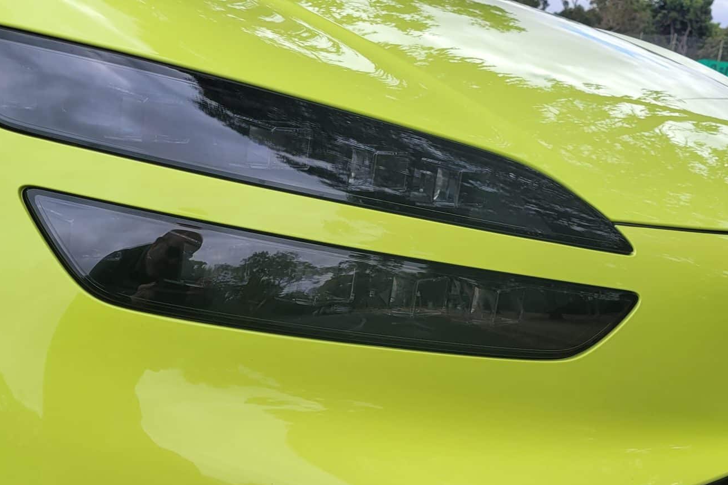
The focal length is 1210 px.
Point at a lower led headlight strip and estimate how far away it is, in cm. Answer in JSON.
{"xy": [318, 284], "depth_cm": 89.2}
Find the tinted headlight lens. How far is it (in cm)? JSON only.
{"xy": [246, 135], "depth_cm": 90.7}
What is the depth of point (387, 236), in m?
0.91
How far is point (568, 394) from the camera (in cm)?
96.5
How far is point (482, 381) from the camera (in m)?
0.93
